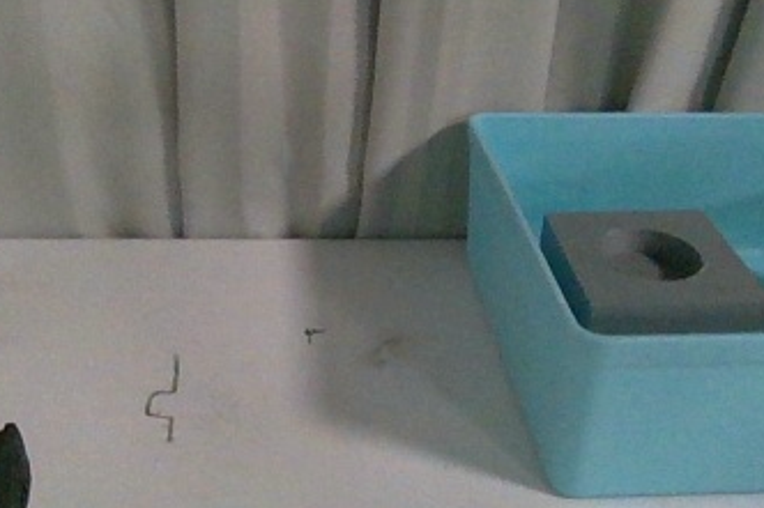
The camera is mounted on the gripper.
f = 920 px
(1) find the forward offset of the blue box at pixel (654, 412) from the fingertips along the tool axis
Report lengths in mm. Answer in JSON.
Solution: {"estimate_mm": 237}
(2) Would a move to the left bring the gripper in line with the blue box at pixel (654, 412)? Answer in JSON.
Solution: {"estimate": false}
